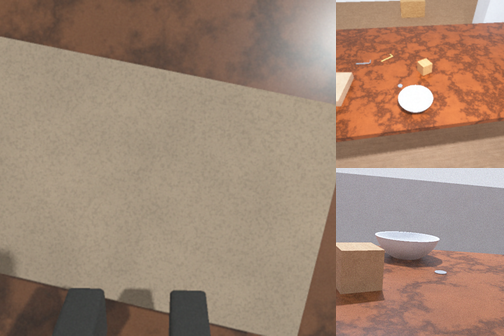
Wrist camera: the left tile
### Taking depth into account, what's the distance between the box seen at 149,184 and the surface at 262,22? Answer in millimetres. Tell me briefly.
Looks like 111 mm.

### Which is nearest the camera out of the surface at 43,78 and the surface at 319,83? Tell me briefly.
The surface at 43,78 is nearer the lens.

### Say the depth of the box seen at 149,184. Answer in millimetres. Tell me briefly.
Approximately 165 mm.

### So how far away from us is the surface at 64,153 in this picture? Answer in millimetres. Tell me briefly.
Depth: 167 mm.

### What distance separates the surface at 206,199 from the camera? Answer in millimetres. Tell me briefly.
Maybe 163 mm.

### What's farther from the viewpoint: the surface at 262,22 or the surface at 107,93? Tell me briefly.
The surface at 262,22 lies farther out.

### Need depth of the surface at 84,94 from the camera. Answer in millimetres. Tell me briefly.
Roughly 164 mm.

